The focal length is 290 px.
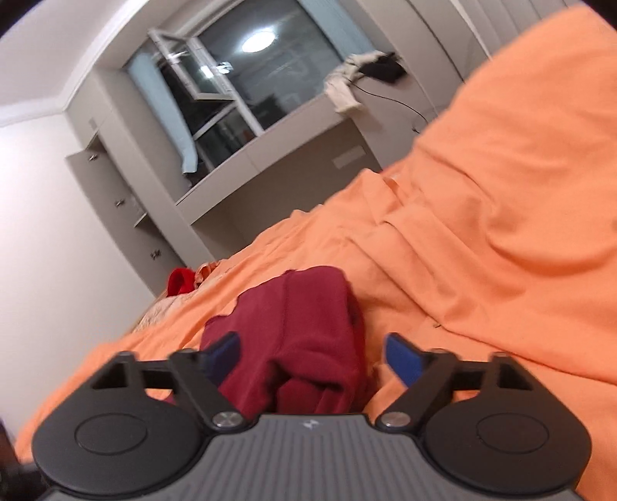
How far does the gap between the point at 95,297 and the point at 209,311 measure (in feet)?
5.744

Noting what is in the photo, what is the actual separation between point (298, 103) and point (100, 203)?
6.240 feet

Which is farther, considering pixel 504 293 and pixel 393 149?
pixel 393 149

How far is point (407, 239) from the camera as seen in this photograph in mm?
268

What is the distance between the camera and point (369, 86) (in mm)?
1373

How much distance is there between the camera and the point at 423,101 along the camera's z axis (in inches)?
53.53

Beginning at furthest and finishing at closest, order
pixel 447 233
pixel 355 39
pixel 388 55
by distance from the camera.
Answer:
pixel 355 39
pixel 388 55
pixel 447 233

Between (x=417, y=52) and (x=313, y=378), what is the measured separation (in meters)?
1.797

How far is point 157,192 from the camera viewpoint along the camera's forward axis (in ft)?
6.170

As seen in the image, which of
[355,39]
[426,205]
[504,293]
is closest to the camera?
[504,293]

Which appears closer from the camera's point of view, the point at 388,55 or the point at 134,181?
the point at 388,55

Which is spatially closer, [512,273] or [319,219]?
[512,273]

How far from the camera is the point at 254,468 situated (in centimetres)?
4.4

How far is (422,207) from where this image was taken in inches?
11.28

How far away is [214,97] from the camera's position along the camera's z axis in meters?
1.808

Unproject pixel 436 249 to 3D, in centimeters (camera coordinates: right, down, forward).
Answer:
(11.0, -1.7, 23.9)

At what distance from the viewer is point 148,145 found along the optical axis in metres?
1.847

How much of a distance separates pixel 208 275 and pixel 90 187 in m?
1.539

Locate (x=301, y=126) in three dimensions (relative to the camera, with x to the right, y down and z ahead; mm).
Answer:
(-70, -846, 1566)

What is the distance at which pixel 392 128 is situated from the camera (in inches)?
57.85

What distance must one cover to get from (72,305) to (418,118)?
8.228 feet

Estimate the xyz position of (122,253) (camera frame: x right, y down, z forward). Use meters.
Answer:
(-1.518, -0.119, 1.919)

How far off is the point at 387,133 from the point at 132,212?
2119 millimetres
